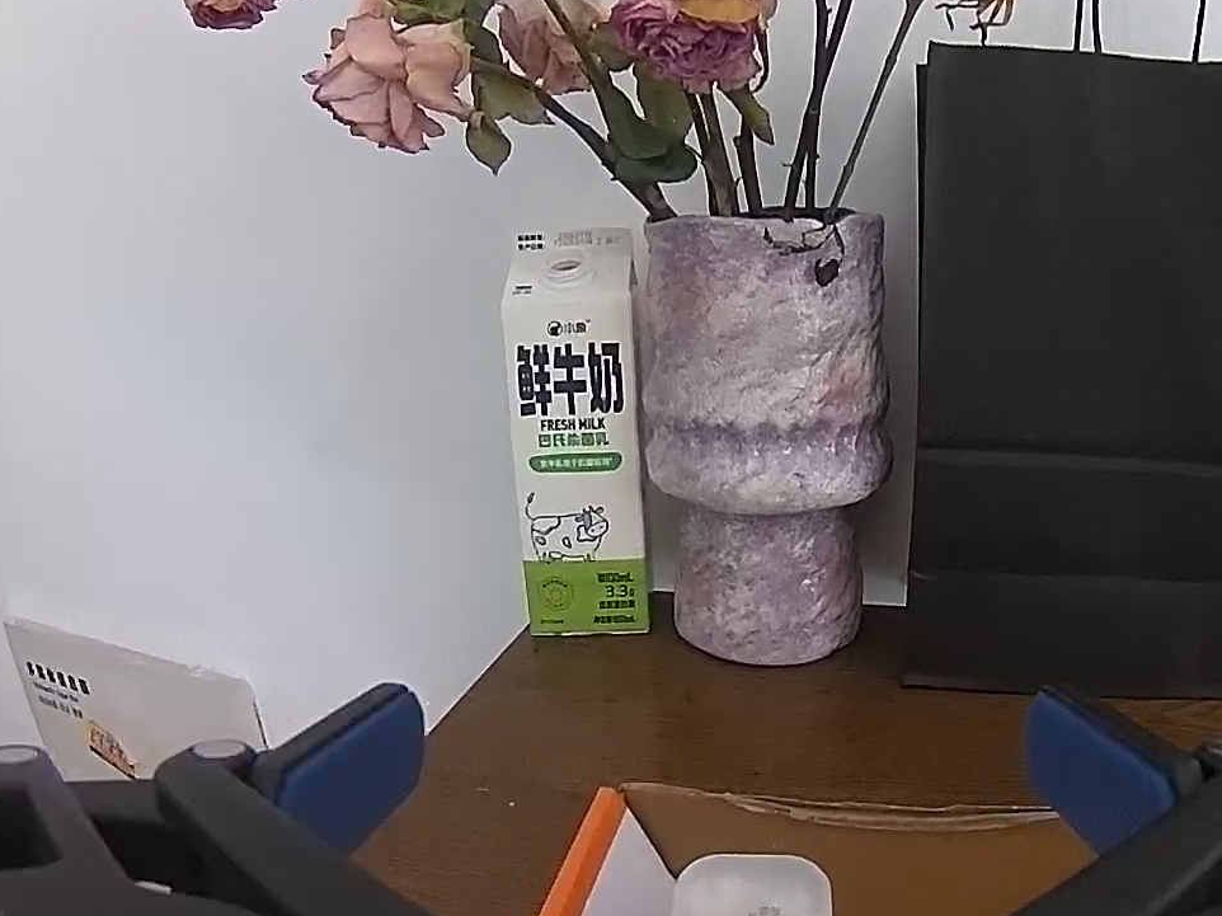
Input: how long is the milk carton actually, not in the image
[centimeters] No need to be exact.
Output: 24 centimetres, roughly.
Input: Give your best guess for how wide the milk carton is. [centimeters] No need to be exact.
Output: I'd say 7 centimetres.
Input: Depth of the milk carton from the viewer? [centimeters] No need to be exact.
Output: 53 centimetres, roughly.
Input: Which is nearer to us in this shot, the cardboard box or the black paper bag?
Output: The cardboard box is closest.
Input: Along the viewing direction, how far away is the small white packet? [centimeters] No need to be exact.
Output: I'd say 23 centimetres.
